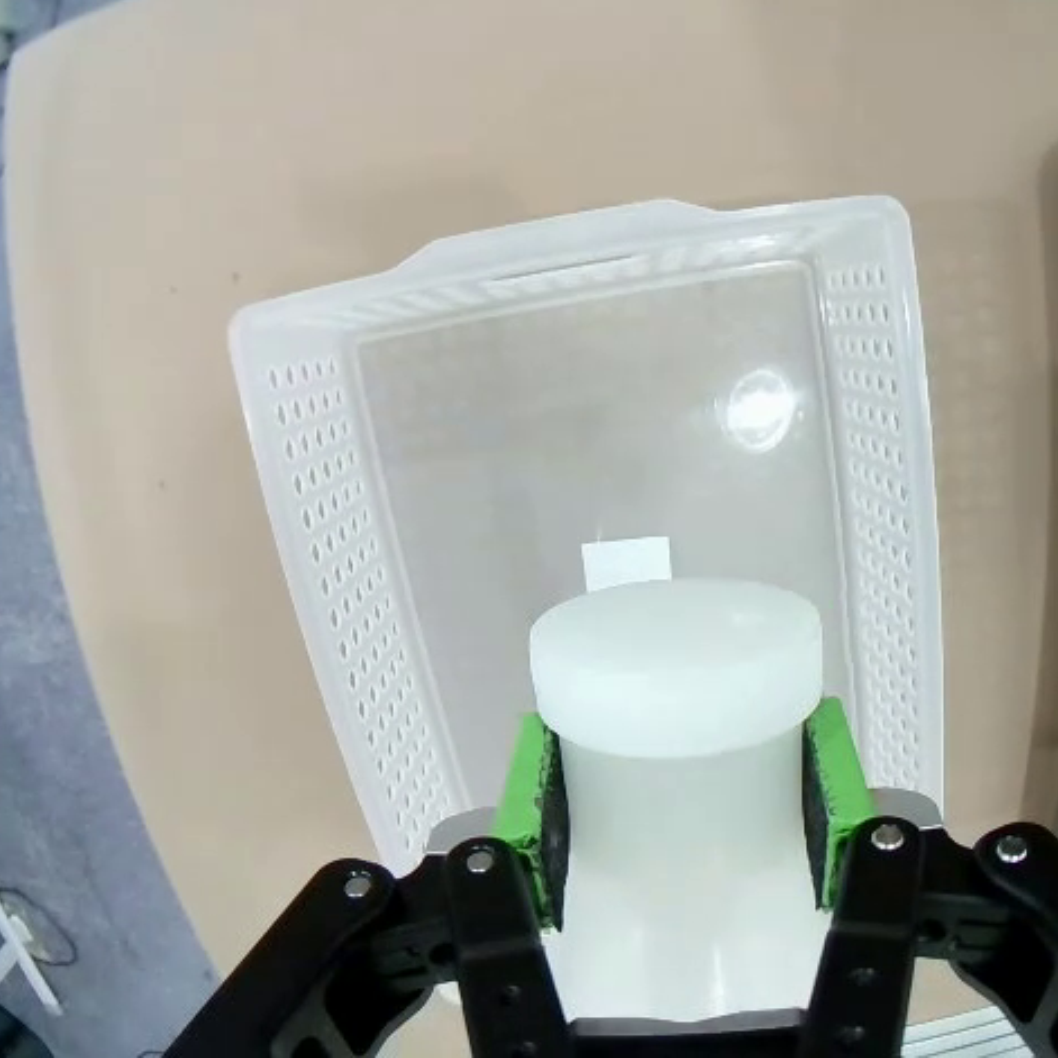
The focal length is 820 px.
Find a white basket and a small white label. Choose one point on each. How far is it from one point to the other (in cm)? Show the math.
White basket: pixel (506, 400), depth ≈ 30.8 cm
Small white label: pixel (652, 551), depth ≈ 32.2 cm
Difference in the image plane ≈ 8.1 cm
Depth difference = 32.2 - 30.8 = 1.4 cm
Distance = √(difference in the image plane² + depth difference²) = √(8.1² + 1.4²) = 8.2 cm
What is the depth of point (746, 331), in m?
0.304
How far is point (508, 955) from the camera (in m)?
0.093
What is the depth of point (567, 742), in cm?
13.7
